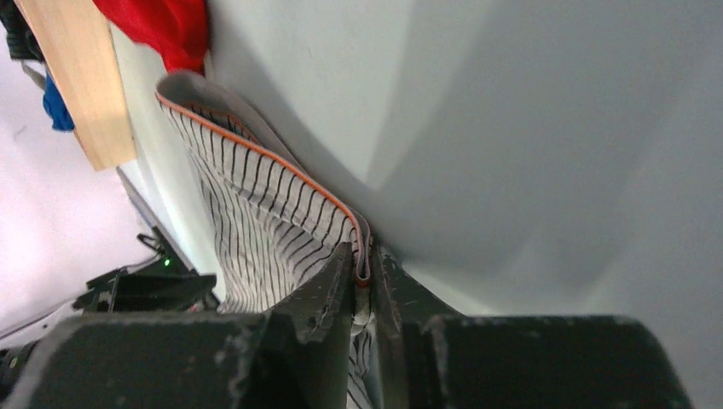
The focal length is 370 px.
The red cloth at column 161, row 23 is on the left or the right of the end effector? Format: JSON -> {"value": "left"}
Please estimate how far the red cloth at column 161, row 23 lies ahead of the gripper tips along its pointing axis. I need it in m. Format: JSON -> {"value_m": 0.098}
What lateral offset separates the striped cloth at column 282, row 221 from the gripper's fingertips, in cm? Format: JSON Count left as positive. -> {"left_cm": 4.0}
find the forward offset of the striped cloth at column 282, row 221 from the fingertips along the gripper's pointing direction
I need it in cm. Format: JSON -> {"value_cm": 2.9}
